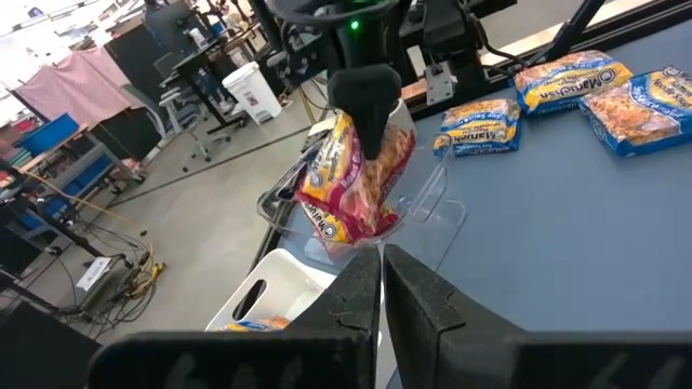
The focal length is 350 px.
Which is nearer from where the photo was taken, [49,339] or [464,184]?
[464,184]

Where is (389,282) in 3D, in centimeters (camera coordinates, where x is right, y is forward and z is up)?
(1.0, 8.8, -2.1)

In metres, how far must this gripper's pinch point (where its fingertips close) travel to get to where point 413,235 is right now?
0.358

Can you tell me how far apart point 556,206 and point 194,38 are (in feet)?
14.242

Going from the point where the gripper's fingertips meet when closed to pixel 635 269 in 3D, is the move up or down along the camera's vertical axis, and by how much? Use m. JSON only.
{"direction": "down", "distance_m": 0.043}

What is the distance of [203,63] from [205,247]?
228.6 cm

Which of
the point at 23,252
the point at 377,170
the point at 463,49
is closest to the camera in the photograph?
the point at 377,170

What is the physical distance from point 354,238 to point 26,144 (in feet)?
15.215

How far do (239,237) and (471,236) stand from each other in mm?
2282

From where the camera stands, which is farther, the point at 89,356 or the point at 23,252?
the point at 23,252

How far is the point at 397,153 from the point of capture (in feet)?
1.266

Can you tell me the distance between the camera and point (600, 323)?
28.2 centimetres

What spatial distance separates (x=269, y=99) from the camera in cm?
393.1

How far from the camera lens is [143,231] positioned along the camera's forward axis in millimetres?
3414

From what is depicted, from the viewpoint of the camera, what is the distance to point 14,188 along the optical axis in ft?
8.067

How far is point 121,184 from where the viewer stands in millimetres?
4914

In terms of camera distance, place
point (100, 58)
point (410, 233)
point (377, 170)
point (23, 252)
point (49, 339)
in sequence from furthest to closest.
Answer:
point (100, 58) > point (23, 252) > point (49, 339) > point (410, 233) > point (377, 170)

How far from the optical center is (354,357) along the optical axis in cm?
3.5

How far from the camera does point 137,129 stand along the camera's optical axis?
497.0cm

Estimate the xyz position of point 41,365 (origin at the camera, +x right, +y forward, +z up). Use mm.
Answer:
(-1687, 1905, -922)

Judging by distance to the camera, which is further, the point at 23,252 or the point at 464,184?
the point at 23,252

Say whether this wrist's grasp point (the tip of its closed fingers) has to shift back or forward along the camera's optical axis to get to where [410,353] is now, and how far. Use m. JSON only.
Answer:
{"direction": "back", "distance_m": 0.035}

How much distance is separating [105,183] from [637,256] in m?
5.739

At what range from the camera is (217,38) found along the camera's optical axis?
3.802m

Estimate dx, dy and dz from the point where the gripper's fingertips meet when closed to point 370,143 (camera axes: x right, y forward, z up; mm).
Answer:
(12, 258, 76)

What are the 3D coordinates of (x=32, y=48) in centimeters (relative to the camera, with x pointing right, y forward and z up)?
(-411.4, 451.7, 195.1)

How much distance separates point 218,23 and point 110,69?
70.50 inches
